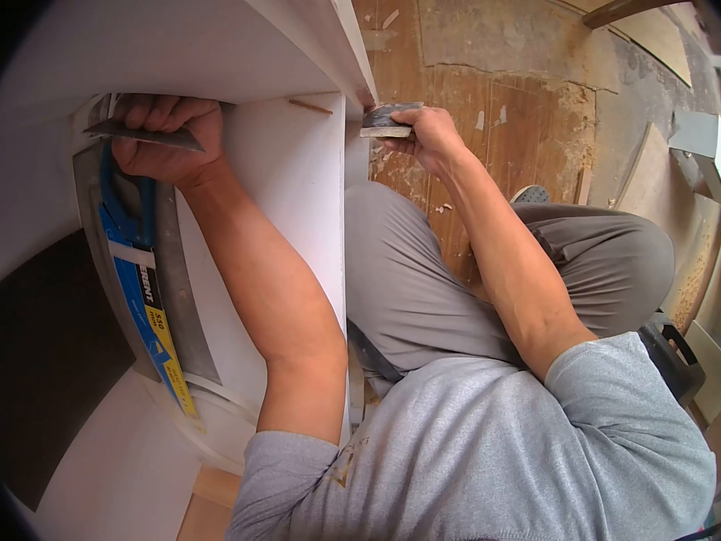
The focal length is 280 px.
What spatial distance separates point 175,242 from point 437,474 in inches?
16.53

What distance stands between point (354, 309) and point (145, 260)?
1.158 ft

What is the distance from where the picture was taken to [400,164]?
2.179ft

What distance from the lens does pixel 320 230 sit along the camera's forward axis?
304 mm

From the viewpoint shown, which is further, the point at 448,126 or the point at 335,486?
the point at 448,126

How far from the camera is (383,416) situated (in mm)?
289

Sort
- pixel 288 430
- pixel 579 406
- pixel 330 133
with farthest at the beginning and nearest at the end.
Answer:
1. pixel 330 133
2. pixel 288 430
3. pixel 579 406

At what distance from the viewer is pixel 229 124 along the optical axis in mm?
253

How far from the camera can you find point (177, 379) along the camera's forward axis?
0.440m

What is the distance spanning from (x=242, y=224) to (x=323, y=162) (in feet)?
0.340

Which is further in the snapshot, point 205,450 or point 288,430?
point 205,450

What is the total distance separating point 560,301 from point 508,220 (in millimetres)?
122

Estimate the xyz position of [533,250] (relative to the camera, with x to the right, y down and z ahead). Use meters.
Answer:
(0.211, -0.026, 0.291)

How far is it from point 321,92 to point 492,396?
0.360 metres

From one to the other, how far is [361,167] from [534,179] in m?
0.482

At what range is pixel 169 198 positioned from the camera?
30.3 cm

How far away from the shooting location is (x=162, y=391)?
1.700 feet

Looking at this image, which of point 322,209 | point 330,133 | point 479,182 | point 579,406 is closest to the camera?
point 579,406

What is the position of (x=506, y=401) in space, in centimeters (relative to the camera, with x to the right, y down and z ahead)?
(14.7, 13.3, 23.0)

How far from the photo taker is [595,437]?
0.407ft

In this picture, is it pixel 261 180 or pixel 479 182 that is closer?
pixel 261 180

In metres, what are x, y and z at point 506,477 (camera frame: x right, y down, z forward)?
(0.110, 0.159, 0.147)

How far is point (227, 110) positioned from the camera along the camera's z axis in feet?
0.824
